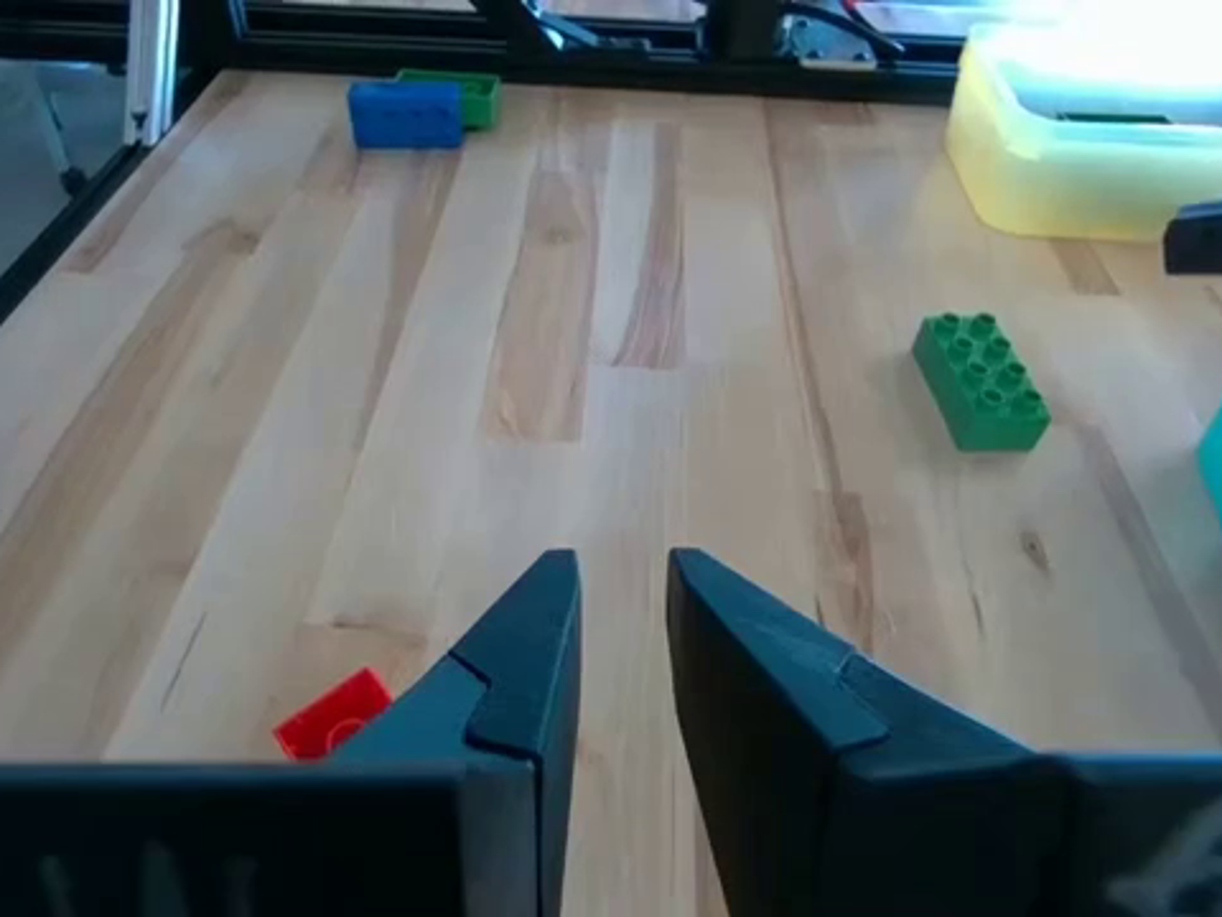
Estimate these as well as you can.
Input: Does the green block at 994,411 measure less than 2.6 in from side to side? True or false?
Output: true
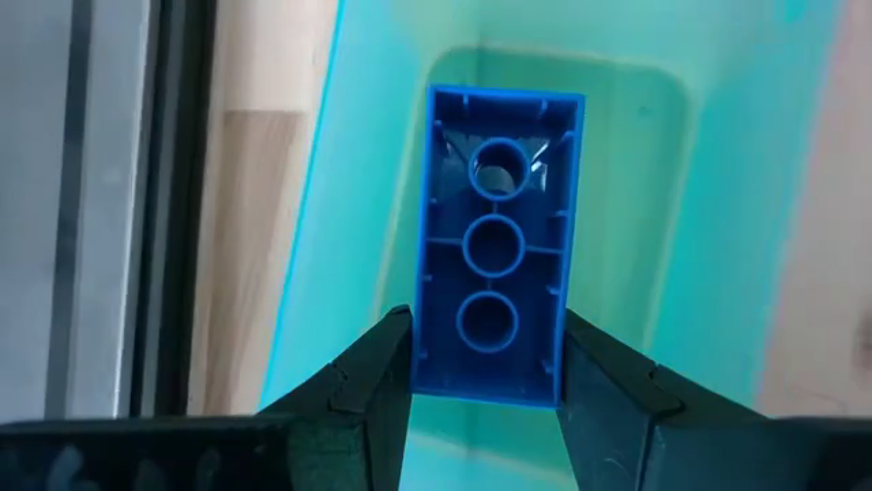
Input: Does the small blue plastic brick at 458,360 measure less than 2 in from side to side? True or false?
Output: true
